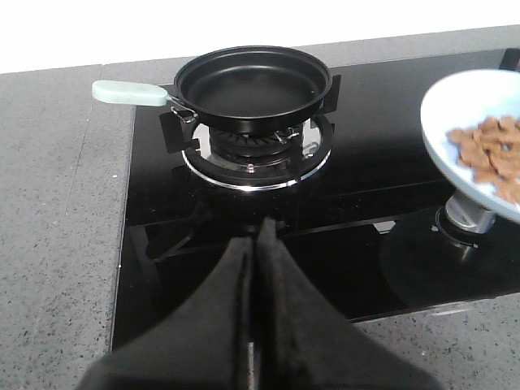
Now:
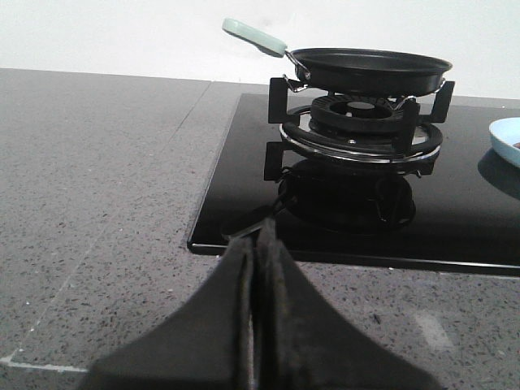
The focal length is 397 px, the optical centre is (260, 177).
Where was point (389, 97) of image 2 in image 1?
[276, 131]
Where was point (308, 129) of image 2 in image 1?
[209, 152]
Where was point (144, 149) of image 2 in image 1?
[46, 214]
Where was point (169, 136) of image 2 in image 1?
[69, 184]
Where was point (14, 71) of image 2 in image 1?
out of view
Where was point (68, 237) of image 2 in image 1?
out of view
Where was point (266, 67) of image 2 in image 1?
[158, 41]
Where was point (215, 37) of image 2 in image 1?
[93, 18]
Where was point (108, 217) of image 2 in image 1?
[30, 336]
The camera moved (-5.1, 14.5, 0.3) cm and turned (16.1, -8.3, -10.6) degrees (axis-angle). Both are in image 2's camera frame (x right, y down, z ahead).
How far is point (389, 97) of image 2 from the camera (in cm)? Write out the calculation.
Match in image 1: (276, 131)
Lens distortion: small
With the camera's turn undone = (276, 131) rotated by (-16.1, 8.3, 10.6) degrees = (333, 252)
Parallax in y = 252 - 97 = 155 px
Pixels from centre = 252 - 177 = 75 px
Depth = (focal length · move down - pixels from centre · move ahead) / parallax = (397 · 14.5 - 75 · 0.3) / 155 = (5756.5 - 22.5) / 155 = 5734 / 155 = 37.0 cm
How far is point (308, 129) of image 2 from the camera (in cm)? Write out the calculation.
Match in image 1: (209, 152)
Lens distortion: small
With the camera's turn undone = (209, 152) rotated by (-16.1, 8.3, 10.6) degrees = (261, 260)
Parallax in y = 260 - 129 = 131 px
Pixels from centre = 260 - 177 = 83 px
Depth = (focal length · move down - pixels from centre · move ahead) / parallax = (397 · 14.5 - 83 · 0.3) / 131 = (5756.5 - 24.9) / 131 = 5731.6 / 131 = 43.8 cm
